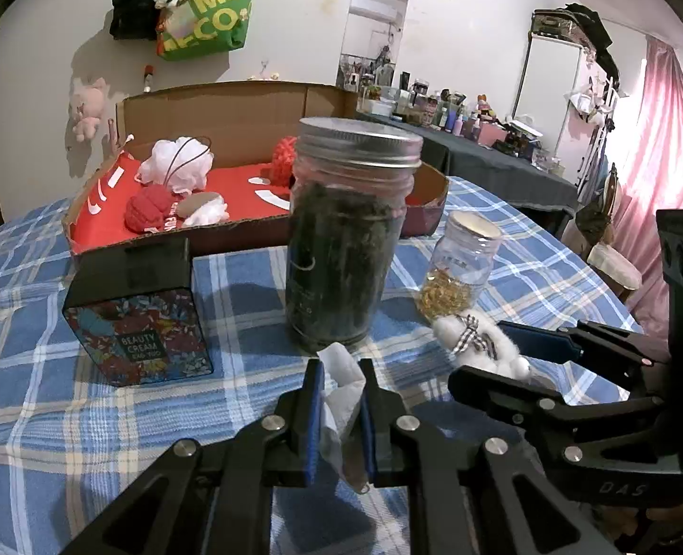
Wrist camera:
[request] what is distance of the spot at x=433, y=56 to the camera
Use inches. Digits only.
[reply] 45.6
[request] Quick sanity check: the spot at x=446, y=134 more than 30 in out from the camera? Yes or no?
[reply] yes
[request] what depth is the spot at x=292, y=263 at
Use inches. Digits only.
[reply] 5.8
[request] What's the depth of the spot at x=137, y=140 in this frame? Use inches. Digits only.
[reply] 12.2
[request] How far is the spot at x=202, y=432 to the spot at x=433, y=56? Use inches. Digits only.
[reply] 67.8
